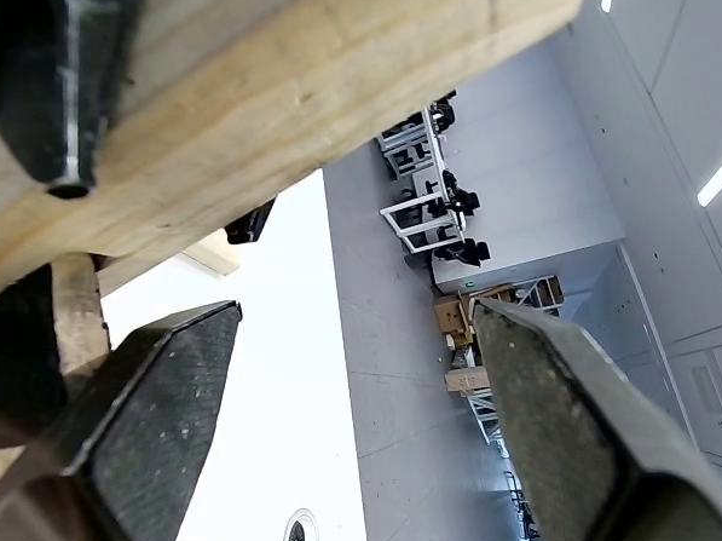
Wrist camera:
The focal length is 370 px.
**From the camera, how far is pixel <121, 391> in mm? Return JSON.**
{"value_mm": 54}

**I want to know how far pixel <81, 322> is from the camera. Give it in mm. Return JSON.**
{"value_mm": 72}

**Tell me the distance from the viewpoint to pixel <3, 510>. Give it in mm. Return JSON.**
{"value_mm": 38}

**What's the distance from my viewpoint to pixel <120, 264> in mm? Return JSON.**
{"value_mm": 78}

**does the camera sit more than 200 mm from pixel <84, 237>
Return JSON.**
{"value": false}

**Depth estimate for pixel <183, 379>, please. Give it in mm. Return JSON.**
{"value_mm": 70}

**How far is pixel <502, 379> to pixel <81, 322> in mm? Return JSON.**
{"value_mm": 88}

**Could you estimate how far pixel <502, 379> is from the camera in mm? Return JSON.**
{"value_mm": 81}

